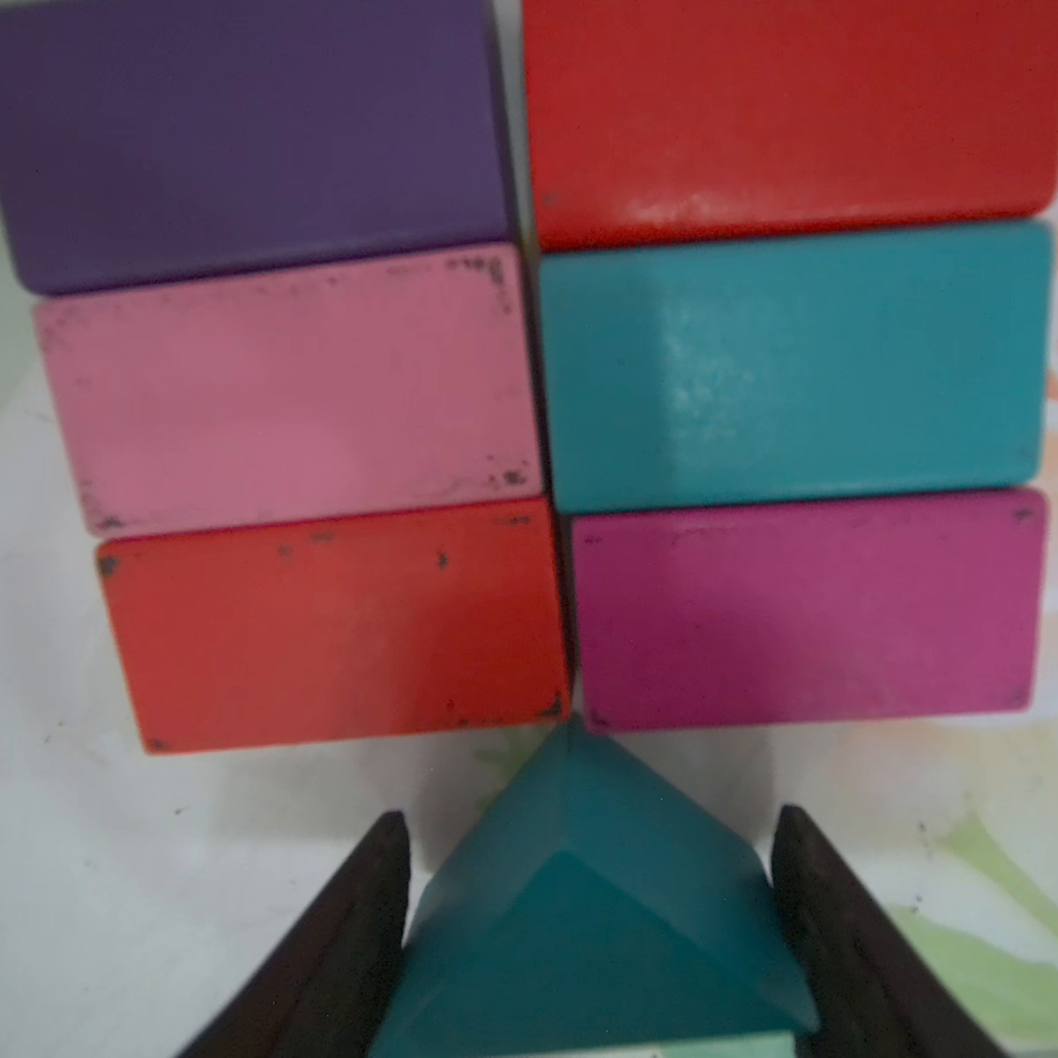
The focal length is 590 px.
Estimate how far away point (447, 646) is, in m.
0.082
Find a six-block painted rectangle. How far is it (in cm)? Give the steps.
Position in the image: (288, 393)
Endpoints: (60, 423), (528, 367)
Apparent span = √((528 - 60)² + (423 - 367)²) = 471 px
Physical span ≈ 6.2 cm
Distance from the camera = focal length × physical span / apparent span = 590 × 6.2 / 471 = 7.8 cm
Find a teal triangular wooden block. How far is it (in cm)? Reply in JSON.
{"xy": [592, 916], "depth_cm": 7.0}
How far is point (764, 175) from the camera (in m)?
0.071
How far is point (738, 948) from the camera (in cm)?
7.4
